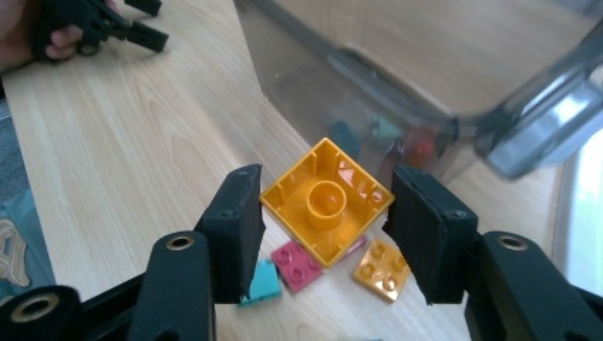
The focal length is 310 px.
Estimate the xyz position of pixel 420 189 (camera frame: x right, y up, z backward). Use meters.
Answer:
(0.032, -0.005, -0.081)

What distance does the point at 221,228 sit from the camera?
0.07m

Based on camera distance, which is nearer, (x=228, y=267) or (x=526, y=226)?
(x=228, y=267)

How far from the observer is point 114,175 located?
27.5 cm

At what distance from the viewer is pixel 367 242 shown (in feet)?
0.76

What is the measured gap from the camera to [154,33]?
34.6cm

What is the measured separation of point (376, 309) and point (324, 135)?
12.8 cm

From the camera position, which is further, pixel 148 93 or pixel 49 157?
pixel 148 93

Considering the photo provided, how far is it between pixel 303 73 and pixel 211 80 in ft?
0.57

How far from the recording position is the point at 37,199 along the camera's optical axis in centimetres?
26.5

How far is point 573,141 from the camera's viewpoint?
0.441 ft

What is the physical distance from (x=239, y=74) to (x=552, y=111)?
0.912 feet

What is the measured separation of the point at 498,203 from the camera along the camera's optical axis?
24.1cm

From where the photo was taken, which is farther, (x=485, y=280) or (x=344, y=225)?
(x=344, y=225)

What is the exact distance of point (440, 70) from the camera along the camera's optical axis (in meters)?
0.30

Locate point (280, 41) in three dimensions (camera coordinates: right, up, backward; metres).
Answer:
(-0.013, 0.083, -0.199)

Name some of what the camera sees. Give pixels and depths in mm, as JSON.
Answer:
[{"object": "orange block", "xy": [327, 203], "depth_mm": 100}]

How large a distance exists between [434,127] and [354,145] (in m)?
0.08
